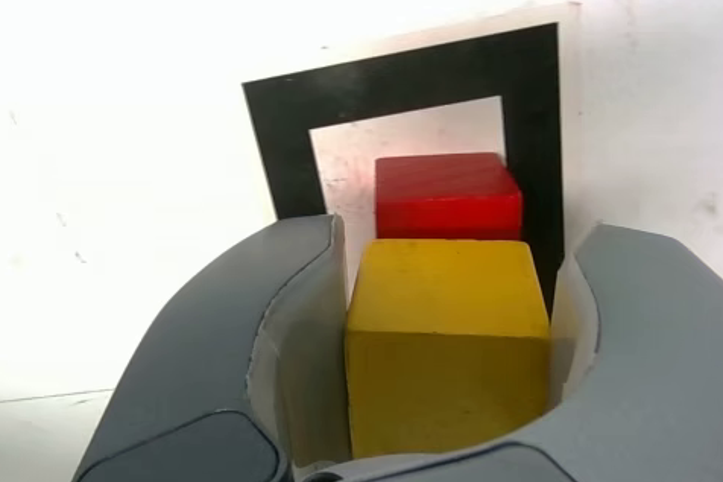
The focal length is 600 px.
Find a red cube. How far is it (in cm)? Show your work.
Position in the image: (447, 195)
Edge pixels: (374, 196), (521, 196)
Size in the image = 521 - 374 = 147 px
True size ~ 4.0 cm
Depth = focal length * true size / size in the image = 600 * 4.0 / 147 = 16.3 cm
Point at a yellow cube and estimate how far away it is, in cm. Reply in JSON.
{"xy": [447, 344], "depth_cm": 11.5}
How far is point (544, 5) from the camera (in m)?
0.172
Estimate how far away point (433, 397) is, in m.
0.121
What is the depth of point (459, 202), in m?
0.159
